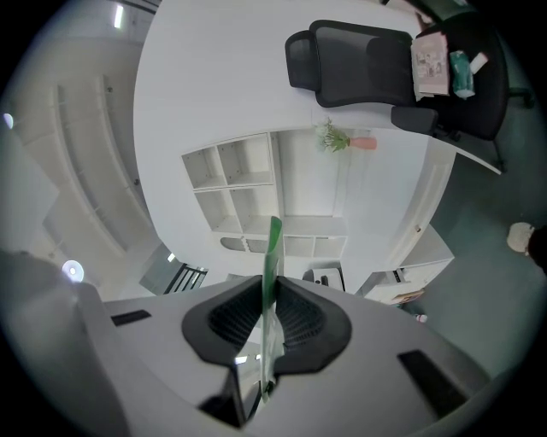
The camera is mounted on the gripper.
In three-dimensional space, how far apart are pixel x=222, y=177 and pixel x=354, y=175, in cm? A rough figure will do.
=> 100 centimetres.
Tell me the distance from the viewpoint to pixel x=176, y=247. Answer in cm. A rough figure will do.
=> 224 centimetres.
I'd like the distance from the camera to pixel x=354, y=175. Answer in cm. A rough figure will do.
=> 76 centimetres.
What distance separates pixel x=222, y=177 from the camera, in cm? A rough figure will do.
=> 101 centimetres.
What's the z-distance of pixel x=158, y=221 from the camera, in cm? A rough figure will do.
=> 182 centimetres.
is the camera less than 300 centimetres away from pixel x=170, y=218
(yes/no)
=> Yes.
